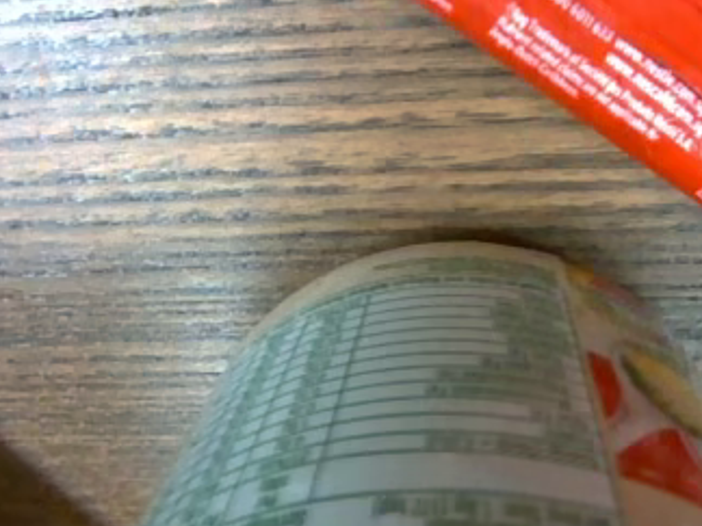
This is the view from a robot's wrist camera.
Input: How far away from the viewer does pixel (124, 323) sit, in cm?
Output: 10.3 cm.
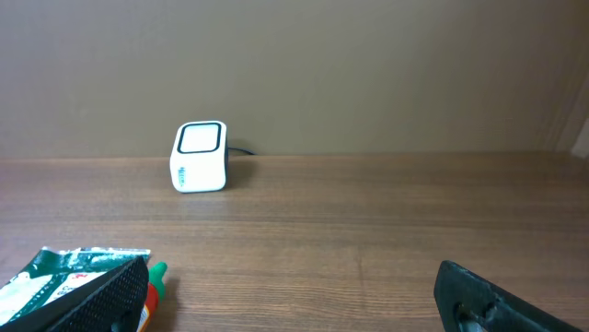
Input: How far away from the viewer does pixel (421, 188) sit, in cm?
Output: 49.6 cm.
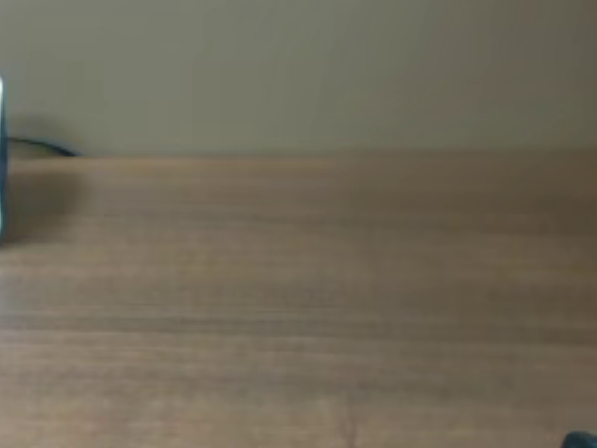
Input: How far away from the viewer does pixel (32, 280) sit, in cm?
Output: 45.7 cm.
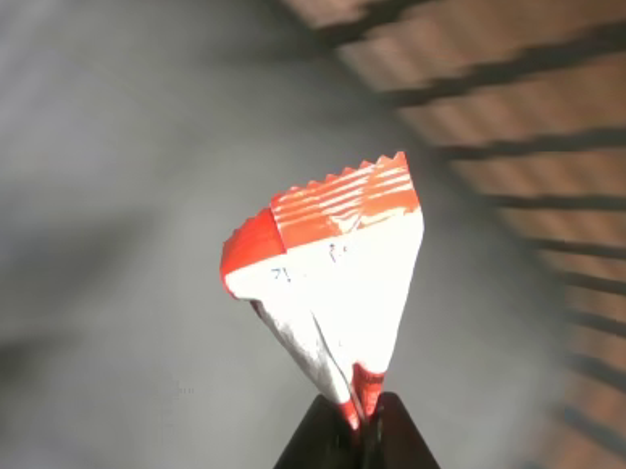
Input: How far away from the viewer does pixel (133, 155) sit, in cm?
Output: 21.7 cm.
